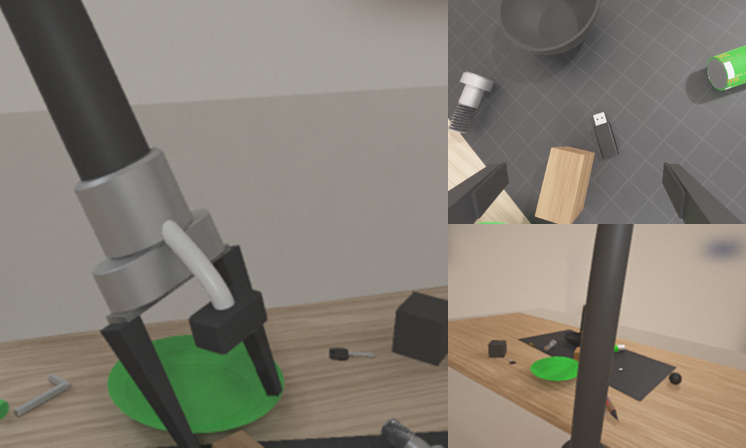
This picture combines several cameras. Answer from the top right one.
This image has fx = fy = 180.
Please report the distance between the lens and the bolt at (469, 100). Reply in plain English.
Estimated at 21 cm.
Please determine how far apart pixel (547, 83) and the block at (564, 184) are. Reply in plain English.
About 12 cm.
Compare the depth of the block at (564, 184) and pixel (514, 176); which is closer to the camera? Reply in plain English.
The block at (564, 184) is nearer the lens.
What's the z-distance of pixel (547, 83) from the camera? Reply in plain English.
Roughly 22 cm from the viewpoint.
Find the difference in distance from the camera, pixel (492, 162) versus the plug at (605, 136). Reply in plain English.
It's 3 cm deeper.
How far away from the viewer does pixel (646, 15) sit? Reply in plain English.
It's about 21 cm away.
